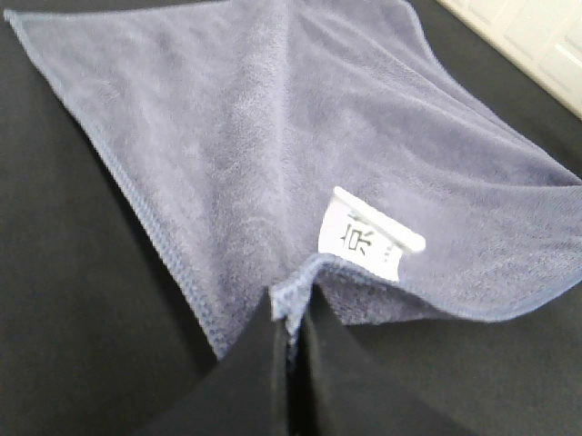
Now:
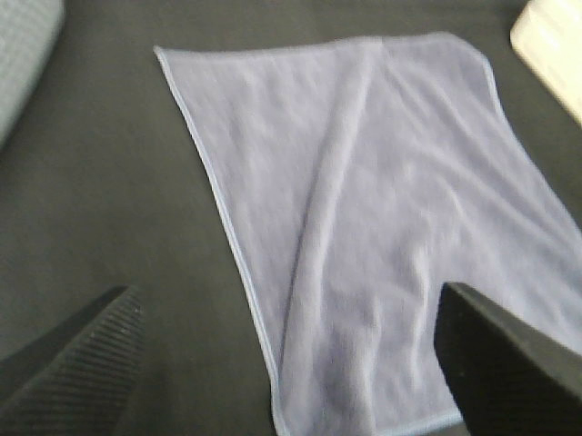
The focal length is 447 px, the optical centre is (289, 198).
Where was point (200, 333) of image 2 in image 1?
[98, 364]
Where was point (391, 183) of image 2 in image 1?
[329, 137]
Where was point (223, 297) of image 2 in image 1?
[128, 307]
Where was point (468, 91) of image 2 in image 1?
[394, 33]
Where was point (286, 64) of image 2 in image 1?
[181, 18]
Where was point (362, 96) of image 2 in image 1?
[278, 46]
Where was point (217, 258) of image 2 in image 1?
[114, 256]
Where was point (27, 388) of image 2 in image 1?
on the gripper
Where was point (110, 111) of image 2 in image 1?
out of view
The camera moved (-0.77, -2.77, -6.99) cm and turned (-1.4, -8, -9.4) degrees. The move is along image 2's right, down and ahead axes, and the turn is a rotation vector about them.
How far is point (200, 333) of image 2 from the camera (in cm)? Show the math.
Same point in image 1: (98, 364)
Lens distortion: small
Corrected for the turn = (98, 364) rotated by (1.4, 8, 9.4) degrees = (147, 317)
Shift in x = 147 - 200 = -53 px
Pixels from centre = 147 - 289 = -142 px
Depth = (focal length · move right - pixels from centre · move ahead) / shift = (447 · (-0.77) - (-142) · (-6.99)) / (-53) = (-344.19 - 992.58) / (-53) = -1336.77 / (-53) = 25.2 cm
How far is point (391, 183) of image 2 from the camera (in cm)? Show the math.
Same point in image 1: (329, 137)
Lens distortion: small
Corrected for the turn = (329, 137) rotated by (1.4, 8, 9.4) degrees = (404, 137)
Shift in y = 137 - 183 = -46 px
Pixels from centre = 137 - 198 = -61 px
Depth = (focal length · move down - pixels from centre · move ahead) / shift = (447 · (-2.77) - (-61) · (-6.99)) / (-46) = (-1238.19 - 426.39) / (-46) = -1664.58 / (-46) = 36.2 cm
